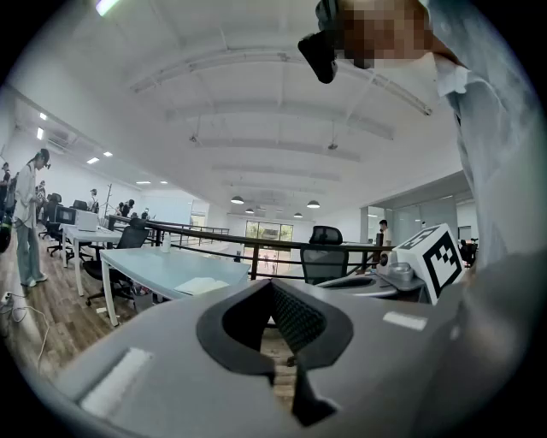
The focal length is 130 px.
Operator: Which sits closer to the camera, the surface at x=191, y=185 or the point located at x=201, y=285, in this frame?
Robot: The point located at x=201, y=285 is the nearer one.
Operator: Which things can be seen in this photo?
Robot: There are black gripper jaws, a grey surface with white items on it, a cube with a marker pattern, desks, office chairs, a dark railing, ceiling lights and several people.
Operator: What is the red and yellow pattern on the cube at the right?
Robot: The pattern on the cube is black and white, not red and yellow, and it looks like a square marker code.
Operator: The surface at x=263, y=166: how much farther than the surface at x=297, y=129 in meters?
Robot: Depth difference is 1.9 metres.
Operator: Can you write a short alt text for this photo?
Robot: A fisheye view from a gripper over a grey surface in a bright open office with desks, chairs and people.
